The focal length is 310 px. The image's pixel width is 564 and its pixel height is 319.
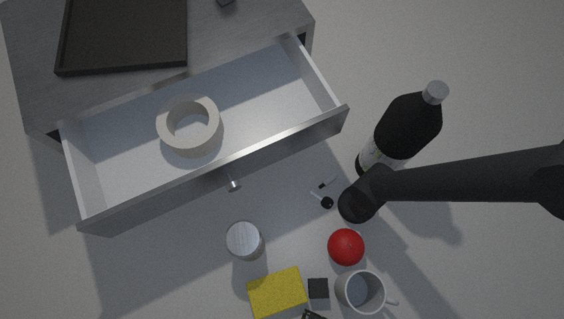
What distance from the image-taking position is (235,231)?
1.756ft

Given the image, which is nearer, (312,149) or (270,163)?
(270,163)

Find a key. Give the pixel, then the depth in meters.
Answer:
[324,201], 0.676 meters

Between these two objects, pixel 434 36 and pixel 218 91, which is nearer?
pixel 218 91

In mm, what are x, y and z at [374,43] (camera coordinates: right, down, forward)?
(251, -314, 833)

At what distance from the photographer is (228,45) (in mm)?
527

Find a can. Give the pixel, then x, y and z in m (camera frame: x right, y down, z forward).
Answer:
(245,240), at (-0.064, 0.140, 0.530)

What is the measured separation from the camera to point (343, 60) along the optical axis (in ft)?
2.665

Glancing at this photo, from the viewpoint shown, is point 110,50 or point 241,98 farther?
point 241,98

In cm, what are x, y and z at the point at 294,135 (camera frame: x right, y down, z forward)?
(2.0, -3.8, 49.8)

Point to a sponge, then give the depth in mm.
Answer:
(276, 292), 582 mm

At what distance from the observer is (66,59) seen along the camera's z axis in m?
0.512

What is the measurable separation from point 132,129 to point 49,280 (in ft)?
1.156

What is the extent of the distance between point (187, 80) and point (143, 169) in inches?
7.92

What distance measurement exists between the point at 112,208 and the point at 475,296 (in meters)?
0.681

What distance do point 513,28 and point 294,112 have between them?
2.347ft

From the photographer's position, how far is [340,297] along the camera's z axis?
55.5cm

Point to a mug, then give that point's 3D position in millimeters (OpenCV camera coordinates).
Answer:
[362,292], at (159, 263, 610)

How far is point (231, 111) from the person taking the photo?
60.7 cm

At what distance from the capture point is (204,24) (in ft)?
1.782

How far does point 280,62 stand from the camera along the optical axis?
25.53 inches
